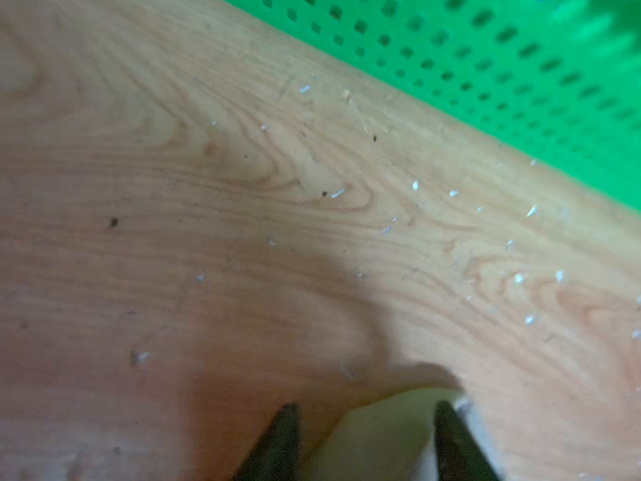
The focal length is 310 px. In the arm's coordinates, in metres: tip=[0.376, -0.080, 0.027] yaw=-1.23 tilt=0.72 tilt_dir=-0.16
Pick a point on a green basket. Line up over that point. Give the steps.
Green basket: pixel (631, 77)
Spot straight below the gripper: (349, 407)
Gap right in the picture ≈ 0.046 m
Gap up in the picture ≈ 0.082 m
Picture right, in the arm's axes = (cos(yaw), sin(yaw)) = (cos(-1.23), sin(-1.23)) = (0.334, -0.942)
Picture up, in the arm's axes = (-sin(yaw), cos(yaw)) = (0.942, 0.334)
Move = gap right × picture right + gap up × picture up = 0.046 × (0.334, -0.942) + 0.082 × (0.942, 0.334) = (0.093, -0.016) m
Target = tip + move = (0.376, -0.080) + (0.093, -0.016) = (0.469, -0.096) m
Length of the move = √(0.093² + (-0.016)²) = 0.094 m
Lined up to begin with (within 0.02 m)? 0.094 ≥ 0.02, so no
